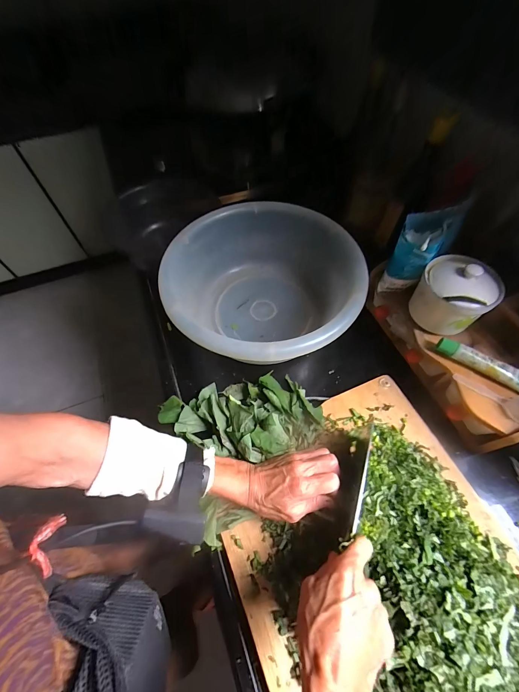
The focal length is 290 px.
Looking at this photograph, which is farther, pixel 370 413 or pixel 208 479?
pixel 370 413

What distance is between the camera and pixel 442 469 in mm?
399

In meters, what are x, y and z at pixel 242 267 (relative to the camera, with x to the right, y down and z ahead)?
(-0.036, -0.162, 0.607)

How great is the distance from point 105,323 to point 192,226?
1468 mm

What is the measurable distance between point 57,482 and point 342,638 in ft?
0.907

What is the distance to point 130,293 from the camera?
1565 mm

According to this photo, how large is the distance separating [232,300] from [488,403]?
0.441 metres

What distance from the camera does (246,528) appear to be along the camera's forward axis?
37.6 cm

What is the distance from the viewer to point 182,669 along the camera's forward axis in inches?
20.75

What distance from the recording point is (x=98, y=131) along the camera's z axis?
88.2 cm

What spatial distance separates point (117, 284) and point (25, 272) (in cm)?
54.0

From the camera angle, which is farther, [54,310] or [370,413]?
[54,310]

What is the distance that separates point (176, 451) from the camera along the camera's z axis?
0.341 meters

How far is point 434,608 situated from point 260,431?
0.245m

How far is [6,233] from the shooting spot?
58.08 inches

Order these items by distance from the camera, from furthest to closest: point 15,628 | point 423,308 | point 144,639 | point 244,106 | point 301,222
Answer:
point 244,106 → point 301,222 → point 423,308 → point 144,639 → point 15,628

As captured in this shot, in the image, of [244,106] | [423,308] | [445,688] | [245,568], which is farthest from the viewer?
[244,106]

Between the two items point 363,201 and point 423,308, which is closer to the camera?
point 423,308

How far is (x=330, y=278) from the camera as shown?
53.6 centimetres

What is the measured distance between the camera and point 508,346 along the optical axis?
1.480ft

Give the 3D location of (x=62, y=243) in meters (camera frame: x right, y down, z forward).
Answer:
(-1.021, -0.532, 1.517)

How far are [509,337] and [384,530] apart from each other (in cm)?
34.5

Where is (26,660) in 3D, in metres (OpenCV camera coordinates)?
(-0.171, 0.231, 0.214)
